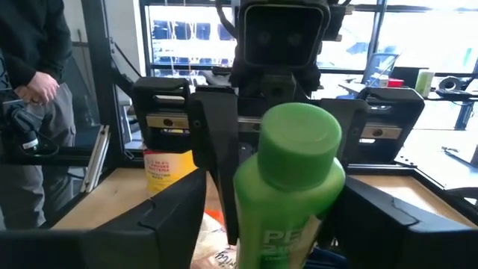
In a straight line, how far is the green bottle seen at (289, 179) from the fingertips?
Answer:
roughly 1.7 in
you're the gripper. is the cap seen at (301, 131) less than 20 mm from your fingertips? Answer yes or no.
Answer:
no
